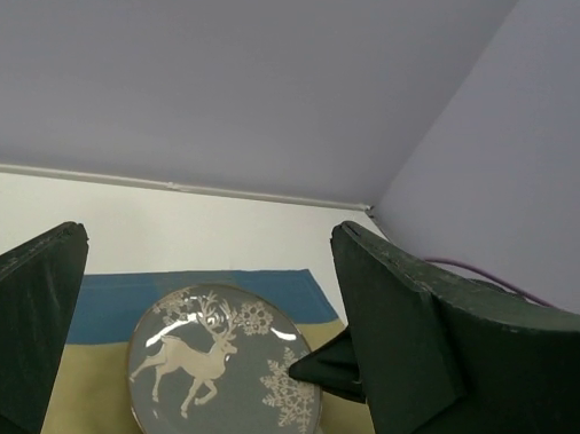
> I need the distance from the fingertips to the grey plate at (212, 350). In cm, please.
39.6 cm
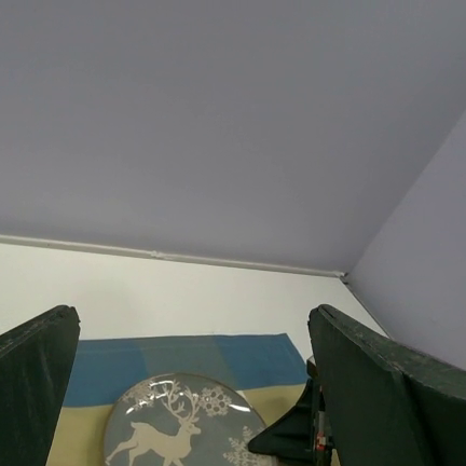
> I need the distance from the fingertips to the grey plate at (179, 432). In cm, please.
42.6 cm
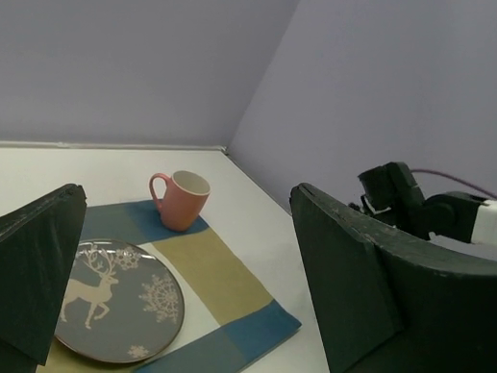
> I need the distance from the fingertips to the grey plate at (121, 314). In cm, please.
44.5 cm
